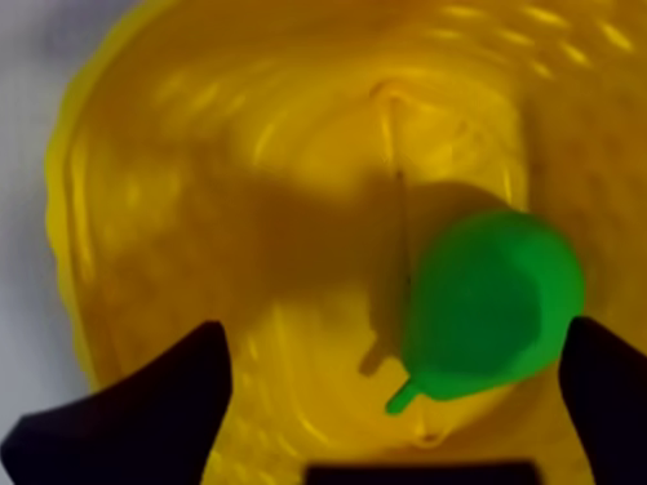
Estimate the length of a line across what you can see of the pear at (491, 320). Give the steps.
Physical size ≈ 7.3 cm
Edge pixels: (477, 392), (513, 212)
Apparent size = √((513 - 477)² + (392 - 212)²) = 184 px
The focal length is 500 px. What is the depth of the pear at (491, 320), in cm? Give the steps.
Depth = focal length × physical size / apparent size = 500 × 7.3 / 184 = 19.8 cm
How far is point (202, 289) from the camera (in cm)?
17.4
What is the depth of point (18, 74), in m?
0.191
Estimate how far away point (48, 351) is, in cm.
22.2
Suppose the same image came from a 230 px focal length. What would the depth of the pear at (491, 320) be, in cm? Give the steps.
Depth = focal length × physical size / apparent size = 230 × 7.3 / 184 = 9.1 cm
